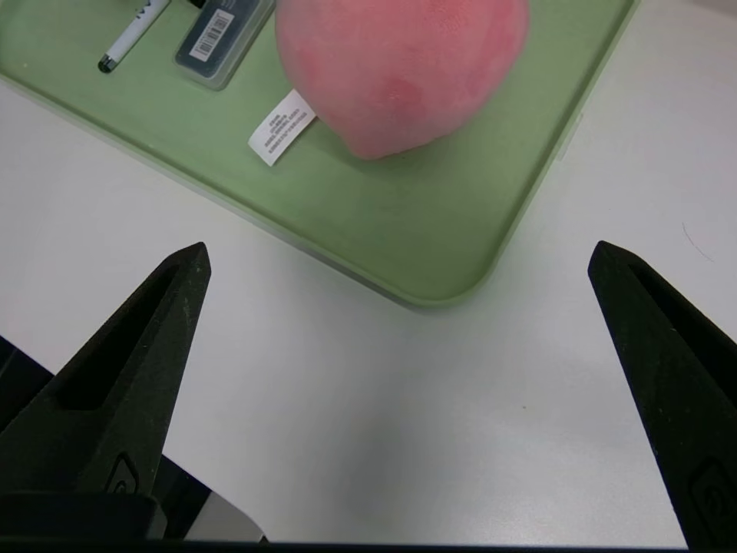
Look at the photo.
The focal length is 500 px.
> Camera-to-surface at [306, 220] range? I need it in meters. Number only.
0.289
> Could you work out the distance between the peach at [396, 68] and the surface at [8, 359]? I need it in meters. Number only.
0.426
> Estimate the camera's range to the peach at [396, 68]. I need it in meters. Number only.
0.224
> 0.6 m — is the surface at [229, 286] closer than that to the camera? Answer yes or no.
Yes.
